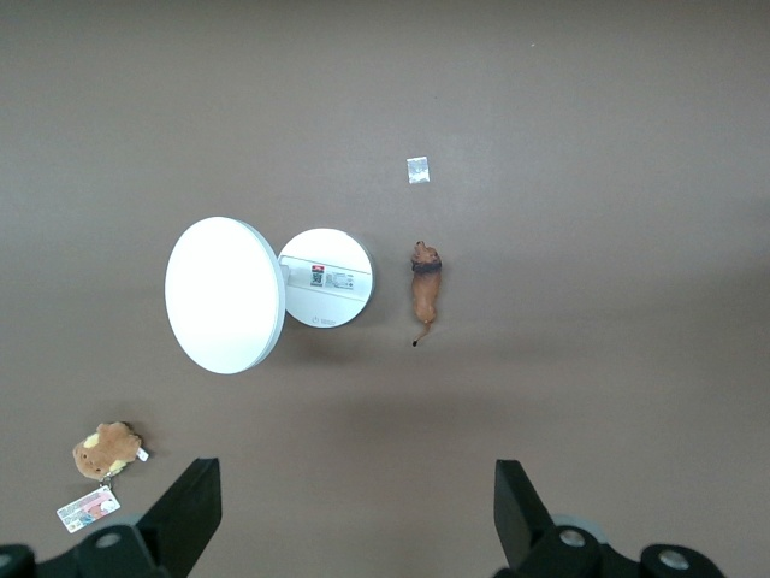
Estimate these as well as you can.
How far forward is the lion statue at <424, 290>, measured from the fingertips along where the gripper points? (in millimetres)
358 millimetres more.
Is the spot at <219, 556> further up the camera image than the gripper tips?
No.
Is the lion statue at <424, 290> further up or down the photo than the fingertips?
In the photo, the lion statue at <424, 290> appears further up.
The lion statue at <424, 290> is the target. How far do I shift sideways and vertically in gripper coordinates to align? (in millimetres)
It's 49 millimetres to the right and 35 millimetres up in the gripper's frame.
